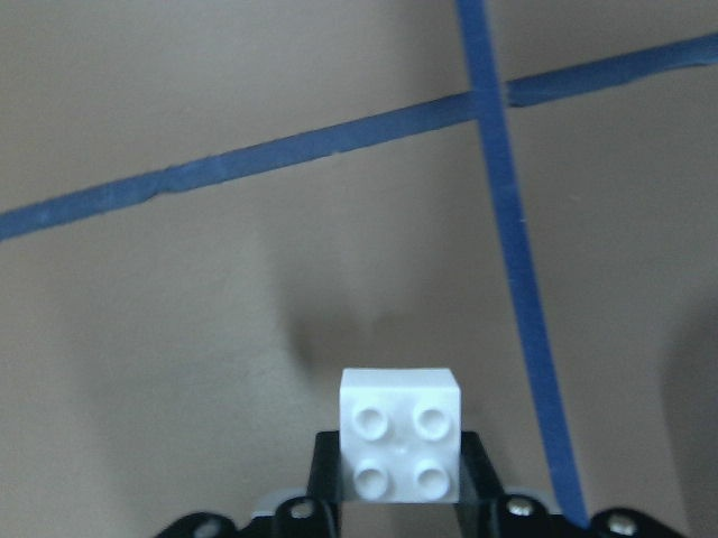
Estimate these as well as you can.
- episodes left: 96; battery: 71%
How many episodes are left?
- 96 episodes
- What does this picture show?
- A black gripper holds a white toy brick above a plain surface marked with blue tape.
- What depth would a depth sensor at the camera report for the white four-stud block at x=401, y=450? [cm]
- 13.9 centimetres
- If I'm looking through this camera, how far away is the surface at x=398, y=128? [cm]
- 18.8 centimetres
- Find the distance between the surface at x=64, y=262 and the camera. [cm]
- 19.8 centimetres
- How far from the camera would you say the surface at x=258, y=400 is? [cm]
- 19.7 centimetres
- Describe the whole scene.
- A white brick with four round studs is held between the black fingers of a gripper at the bottom of the view. Below it is a plain grayish-beige surface with two strips of blue tape that cross toward the upper right. Soft shadows fall across the surface.
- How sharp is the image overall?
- The image is somewhat soft and blurry, with fine detail lost on the surface and tape.
